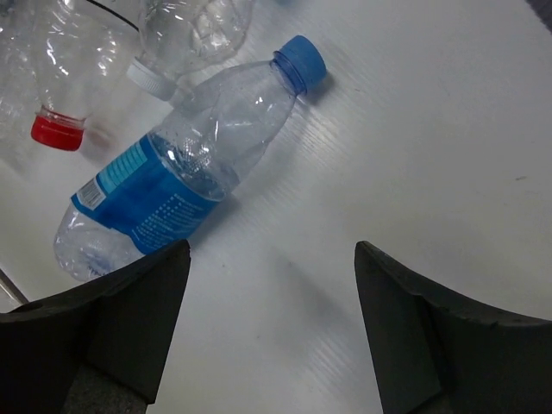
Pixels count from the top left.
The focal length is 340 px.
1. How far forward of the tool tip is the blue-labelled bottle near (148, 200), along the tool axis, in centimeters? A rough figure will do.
5 cm
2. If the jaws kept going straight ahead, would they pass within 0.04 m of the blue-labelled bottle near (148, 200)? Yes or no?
no
